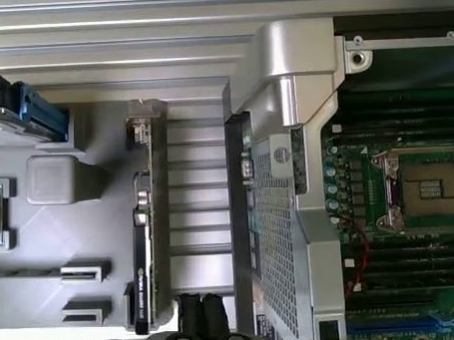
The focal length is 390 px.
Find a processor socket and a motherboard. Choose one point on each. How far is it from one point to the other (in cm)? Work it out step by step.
Processor socket: at (432, 192), depth ~ 34.9 cm
Motherboard: at (405, 163), depth ~ 35.1 cm
Gap across the image ~ 3.6 cm
Depth gap = 35.1 - 34.9 = 0.2 cm
Total distance = sqrt(gap across the image**2 + depth gap**2) = sqrt(3.6**2 + 0.2**2) = 3.6 cm
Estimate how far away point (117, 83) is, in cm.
38.0
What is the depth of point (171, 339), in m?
0.11
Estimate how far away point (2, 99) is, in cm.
22.5
